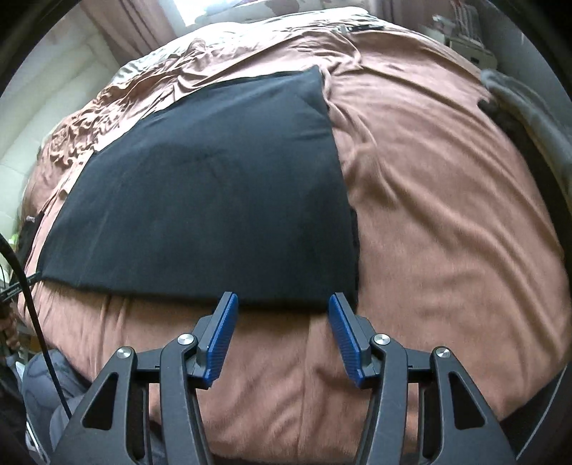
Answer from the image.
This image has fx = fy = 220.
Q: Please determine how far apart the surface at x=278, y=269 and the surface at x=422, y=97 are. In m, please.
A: 0.237 m.
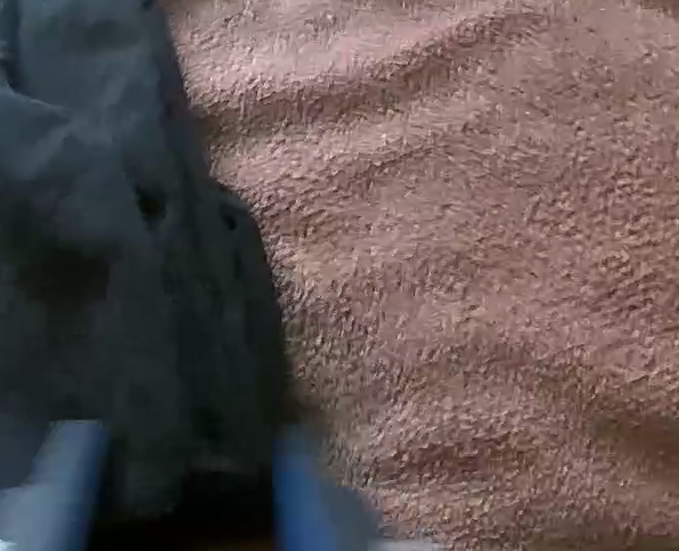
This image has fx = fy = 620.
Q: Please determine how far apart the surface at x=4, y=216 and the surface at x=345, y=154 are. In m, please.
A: 0.083 m.
